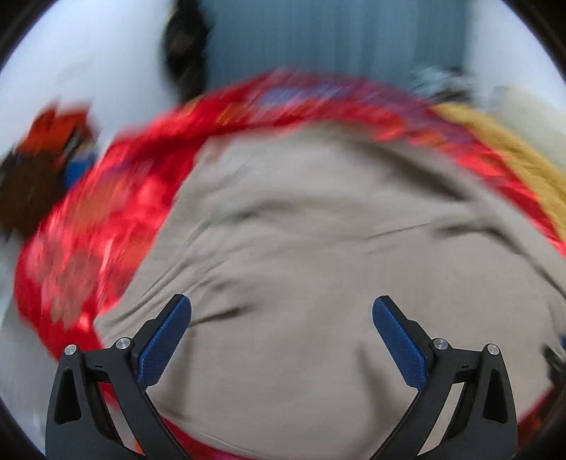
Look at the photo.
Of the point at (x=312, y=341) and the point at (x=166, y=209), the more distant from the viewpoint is the point at (x=166, y=209).
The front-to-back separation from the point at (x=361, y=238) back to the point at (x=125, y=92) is 104.6 centimeters.
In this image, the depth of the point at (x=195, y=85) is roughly 175.1 centimeters.
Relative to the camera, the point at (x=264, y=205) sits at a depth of 18.9 centimeters.
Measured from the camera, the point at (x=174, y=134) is 32.0 centimeters away.
